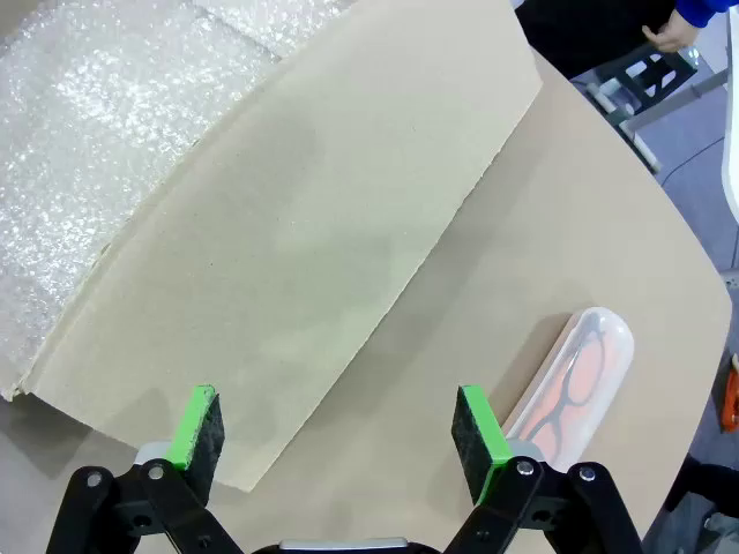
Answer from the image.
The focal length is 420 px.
The surface at <618, 338> or the surface at <265, 59>, which one's closer?
Answer:
the surface at <265, 59>
Which lies at the greater depth: the table near <624, 231> or the surface at <50, 200>?
Answer:
the table near <624, 231>
Which one is closer up, the surface at <680, 75> or the pinkish case near <574, 384>?
Answer:
the pinkish case near <574, 384>
From where the camera stands, is the surface at <273, 38> or the surface at <568, 421> closer?
Answer:
the surface at <273, 38>
